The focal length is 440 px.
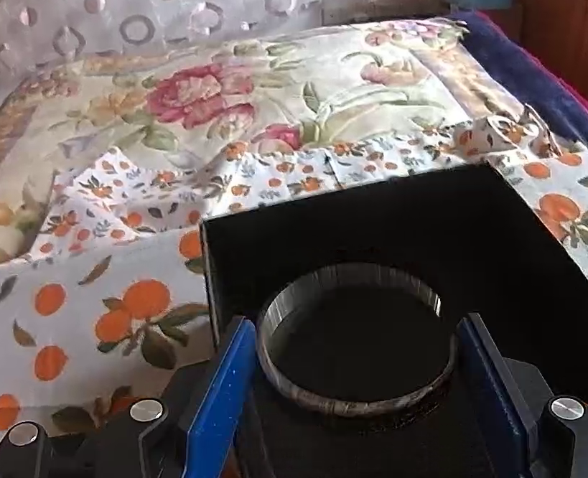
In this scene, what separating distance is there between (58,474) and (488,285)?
178mm

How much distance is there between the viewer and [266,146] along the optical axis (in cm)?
78.6

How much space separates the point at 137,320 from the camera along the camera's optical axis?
210 mm

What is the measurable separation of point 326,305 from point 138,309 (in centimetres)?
11.8

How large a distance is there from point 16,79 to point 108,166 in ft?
4.945

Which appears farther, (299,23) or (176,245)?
(299,23)

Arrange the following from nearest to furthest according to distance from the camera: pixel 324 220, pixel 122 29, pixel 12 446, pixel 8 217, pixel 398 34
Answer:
pixel 12 446 → pixel 324 220 → pixel 8 217 → pixel 398 34 → pixel 122 29

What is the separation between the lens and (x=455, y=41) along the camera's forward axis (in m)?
1.090

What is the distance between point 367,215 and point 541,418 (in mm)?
120

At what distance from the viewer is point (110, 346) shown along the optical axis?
0.200 metres

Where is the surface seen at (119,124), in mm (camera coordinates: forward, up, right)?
(904, 244, -392)

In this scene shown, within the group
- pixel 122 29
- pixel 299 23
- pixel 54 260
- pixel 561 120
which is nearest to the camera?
pixel 54 260

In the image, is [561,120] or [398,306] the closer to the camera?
[398,306]

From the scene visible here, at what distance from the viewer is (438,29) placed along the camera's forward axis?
45.70 inches

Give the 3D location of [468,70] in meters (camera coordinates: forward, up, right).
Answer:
(0.969, 0.413, 0.420)

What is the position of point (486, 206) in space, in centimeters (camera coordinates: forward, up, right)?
(17.9, 1.4, 8.3)

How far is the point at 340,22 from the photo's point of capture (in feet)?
6.095

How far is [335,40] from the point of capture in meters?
1.116

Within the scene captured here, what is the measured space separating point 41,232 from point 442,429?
1.907ft

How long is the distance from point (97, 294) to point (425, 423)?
17.4 cm

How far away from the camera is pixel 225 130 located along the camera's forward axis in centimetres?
84.6

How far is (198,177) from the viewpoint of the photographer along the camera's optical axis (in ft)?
2.332

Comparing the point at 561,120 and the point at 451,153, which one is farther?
the point at 561,120
